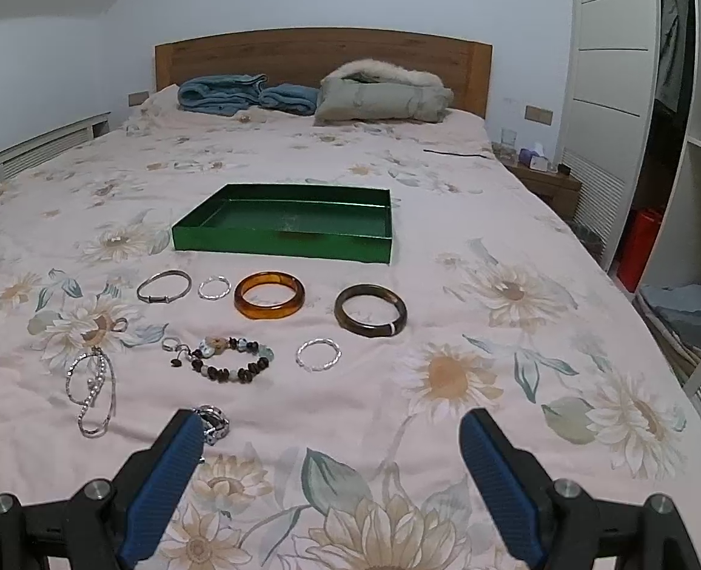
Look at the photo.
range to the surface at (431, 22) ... 1.527 m
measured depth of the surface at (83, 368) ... 0.282 m
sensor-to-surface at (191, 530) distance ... 0.181 m
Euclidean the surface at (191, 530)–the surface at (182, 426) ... 0.152 m
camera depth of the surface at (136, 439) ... 0.232 m
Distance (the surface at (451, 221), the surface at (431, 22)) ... 1.556 m
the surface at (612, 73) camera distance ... 1.160 m
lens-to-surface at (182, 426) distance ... 0.093 m
